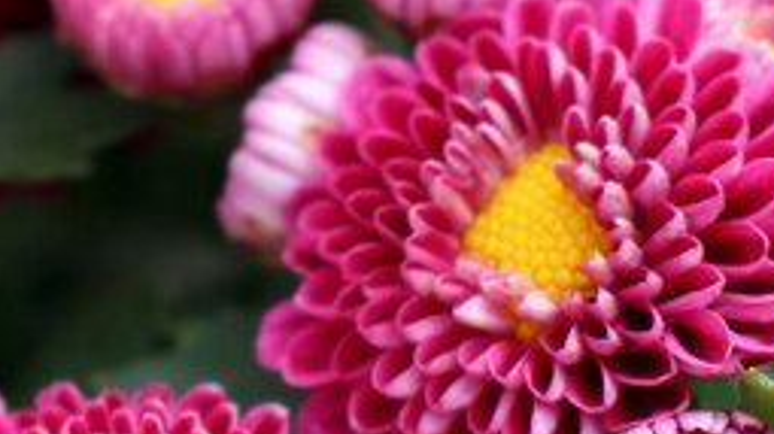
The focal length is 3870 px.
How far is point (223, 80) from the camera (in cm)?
35.4
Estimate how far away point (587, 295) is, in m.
0.308
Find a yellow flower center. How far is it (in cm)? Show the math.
Position in the image: (538, 229)
Opposite edges: (517, 168), (563, 295)
Size in pixels = sqrt((563 - 517)^2 + (295 - 168)^2) = 135 px
Actual size ≈ 1.1 cm
Depth = focal length * actual size / size in pixels = 3870 * 1.1 / 135 = 31.5 cm
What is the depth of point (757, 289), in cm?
30.5
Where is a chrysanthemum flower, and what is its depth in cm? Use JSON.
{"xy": [544, 256], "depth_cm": 31.1}
